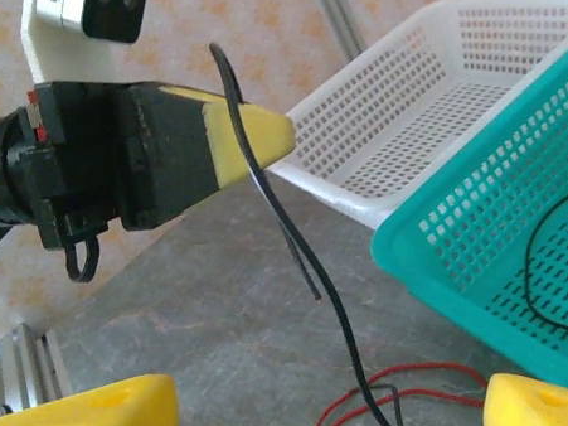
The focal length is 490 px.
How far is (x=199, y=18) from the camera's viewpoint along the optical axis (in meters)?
0.781

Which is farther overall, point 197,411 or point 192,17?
point 192,17

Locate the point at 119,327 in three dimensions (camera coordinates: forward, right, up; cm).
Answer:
(64.7, -20.8, -14.5)

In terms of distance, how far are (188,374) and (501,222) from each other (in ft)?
1.125

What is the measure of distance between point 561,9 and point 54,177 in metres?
0.531

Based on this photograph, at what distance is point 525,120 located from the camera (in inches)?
15.56

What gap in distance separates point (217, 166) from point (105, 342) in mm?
502

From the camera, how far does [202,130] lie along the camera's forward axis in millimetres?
206

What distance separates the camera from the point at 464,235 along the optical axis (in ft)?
1.278

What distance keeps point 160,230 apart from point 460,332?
0.540 meters

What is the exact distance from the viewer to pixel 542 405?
0.240 ft

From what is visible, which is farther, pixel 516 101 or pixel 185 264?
pixel 185 264

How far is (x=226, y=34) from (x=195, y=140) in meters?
0.658

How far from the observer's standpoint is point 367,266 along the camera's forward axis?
0.499 meters

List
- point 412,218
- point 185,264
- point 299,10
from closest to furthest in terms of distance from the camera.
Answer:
point 412,218 < point 185,264 < point 299,10

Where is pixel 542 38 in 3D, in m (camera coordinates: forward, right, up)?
(0.536, 0.296, 0.200)

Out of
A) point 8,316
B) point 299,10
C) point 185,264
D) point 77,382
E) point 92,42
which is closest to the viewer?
point 92,42

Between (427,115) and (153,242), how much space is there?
44.4 centimetres

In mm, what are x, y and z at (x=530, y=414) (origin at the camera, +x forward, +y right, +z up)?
(71, 37, -30)

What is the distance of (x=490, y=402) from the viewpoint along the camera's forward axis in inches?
3.46

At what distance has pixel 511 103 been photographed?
0.400m

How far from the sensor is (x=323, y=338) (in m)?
0.460
